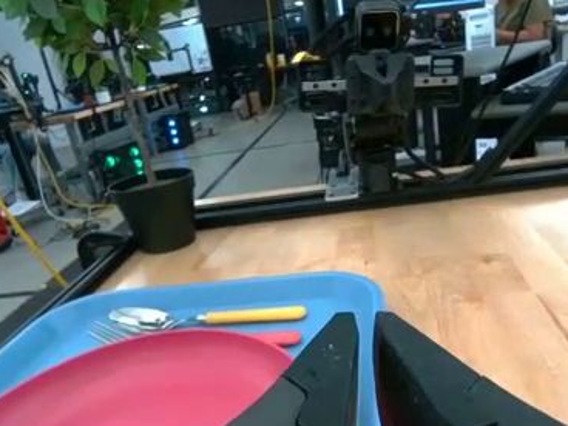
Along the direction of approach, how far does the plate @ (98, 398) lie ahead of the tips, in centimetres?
About 23.0 cm

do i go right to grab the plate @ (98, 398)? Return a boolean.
False

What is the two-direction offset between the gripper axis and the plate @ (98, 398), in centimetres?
18.2 cm left, 18.2 cm down

